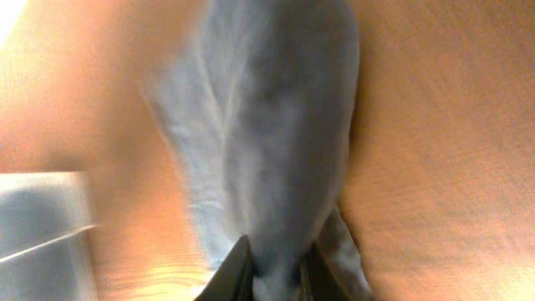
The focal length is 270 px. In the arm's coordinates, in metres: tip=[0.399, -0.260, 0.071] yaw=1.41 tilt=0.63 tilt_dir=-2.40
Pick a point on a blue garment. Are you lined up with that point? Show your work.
Blue garment: at (255, 89)
Going straight down, the gripper lands at: (327, 204)
Offset right in the image ≈ -0.042 m
Offset up in the image ≈ 0.068 m
Image right, in the arm's axes = (cos(yaw), sin(yaw)) = (cos(1.41), sin(1.41)) = (0.160, 0.987)
Image up, in the arm's axes = (-sin(yaw), cos(yaw)) = (-0.987, 0.160)
Move = offset right · image right + offset up · image up = -0.042 · (0.160, 0.987) + 0.068 · (-0.987, 0.160) = (-0.074, -0.031) m
Target = tip + move = (0.399, -0.260) + (-0.074, -0.031) = (0.325, -0.291) m
Length of the move = √((-0.074)² + (-0.031)²) = 0.080 m
Lined up (within 0.02 m)? 0.080 ≥ 0.02, so no
